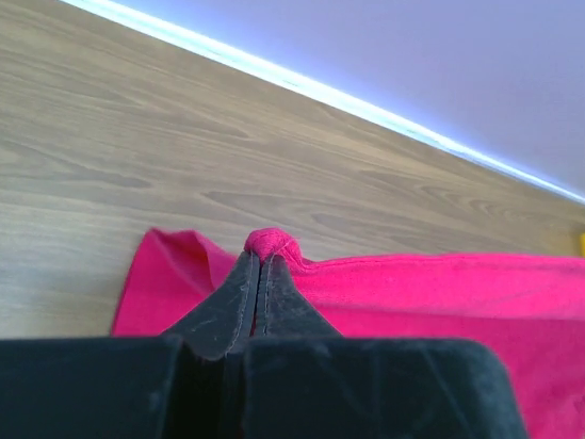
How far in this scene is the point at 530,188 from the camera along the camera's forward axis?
668 mm

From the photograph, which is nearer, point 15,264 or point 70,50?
point 15,264

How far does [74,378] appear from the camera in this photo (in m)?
0.031

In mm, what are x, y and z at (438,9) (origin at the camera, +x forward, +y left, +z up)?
(374, -131, 189)

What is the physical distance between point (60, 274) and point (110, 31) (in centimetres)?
22.8

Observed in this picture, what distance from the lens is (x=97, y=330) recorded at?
33.5cm

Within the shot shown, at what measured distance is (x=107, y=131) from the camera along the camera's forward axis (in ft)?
1.199

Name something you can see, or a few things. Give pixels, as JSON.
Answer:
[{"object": "cloth", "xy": [436, 295]}]

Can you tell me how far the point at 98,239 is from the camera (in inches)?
13.68

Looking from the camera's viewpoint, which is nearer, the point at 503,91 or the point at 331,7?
the point at 331,7

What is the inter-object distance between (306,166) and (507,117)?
0.276m

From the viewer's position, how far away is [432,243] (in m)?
0.539

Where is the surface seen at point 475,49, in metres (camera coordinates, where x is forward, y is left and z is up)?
(0.419, -0.184, 0.171)

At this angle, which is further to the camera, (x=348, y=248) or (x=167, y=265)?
(x=348, y=248)

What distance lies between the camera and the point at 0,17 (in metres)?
0.339

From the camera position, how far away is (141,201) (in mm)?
370

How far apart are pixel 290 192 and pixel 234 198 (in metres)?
0.065

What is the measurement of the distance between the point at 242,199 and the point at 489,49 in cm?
28.9
